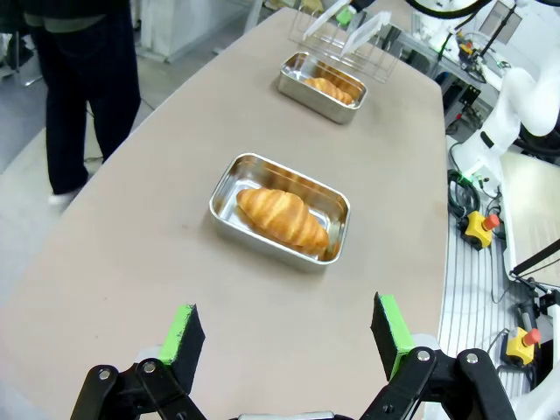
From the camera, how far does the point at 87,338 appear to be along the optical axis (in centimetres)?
31.5

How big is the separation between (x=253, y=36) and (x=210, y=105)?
337 millimetres

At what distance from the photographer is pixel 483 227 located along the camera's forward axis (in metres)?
0.752

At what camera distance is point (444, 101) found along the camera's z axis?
212.2cm

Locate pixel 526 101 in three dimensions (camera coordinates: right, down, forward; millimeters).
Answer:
(664, -304, 632)

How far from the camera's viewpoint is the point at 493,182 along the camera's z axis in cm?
91.1

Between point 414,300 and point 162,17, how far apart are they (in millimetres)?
2259

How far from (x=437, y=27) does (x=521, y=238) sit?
5.724 feet

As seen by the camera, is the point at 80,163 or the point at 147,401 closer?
the point at 147,401

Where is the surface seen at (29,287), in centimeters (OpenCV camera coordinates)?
(-32.9, 9.5, 31.6)

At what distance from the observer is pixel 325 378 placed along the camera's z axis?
37.5 centimetres

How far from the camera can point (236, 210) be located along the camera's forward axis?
469 mm

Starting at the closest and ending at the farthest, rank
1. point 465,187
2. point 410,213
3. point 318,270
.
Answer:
point 318,270, point 410,213, point 465,187

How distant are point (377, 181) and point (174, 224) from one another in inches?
15.05

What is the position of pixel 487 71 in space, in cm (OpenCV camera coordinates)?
(139.9, -96.5, 165.8)

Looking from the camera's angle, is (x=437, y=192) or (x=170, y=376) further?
(x=437, y=192)

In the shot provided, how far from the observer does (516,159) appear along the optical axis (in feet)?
3.480

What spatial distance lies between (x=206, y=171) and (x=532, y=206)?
1.124 metres

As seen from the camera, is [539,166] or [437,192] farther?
[539,166]

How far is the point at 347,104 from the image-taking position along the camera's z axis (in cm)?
66.3

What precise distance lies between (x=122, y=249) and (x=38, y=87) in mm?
1969

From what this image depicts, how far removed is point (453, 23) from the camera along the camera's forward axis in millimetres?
1476

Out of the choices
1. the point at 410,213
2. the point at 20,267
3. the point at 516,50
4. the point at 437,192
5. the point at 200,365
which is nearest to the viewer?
the point at 200,365
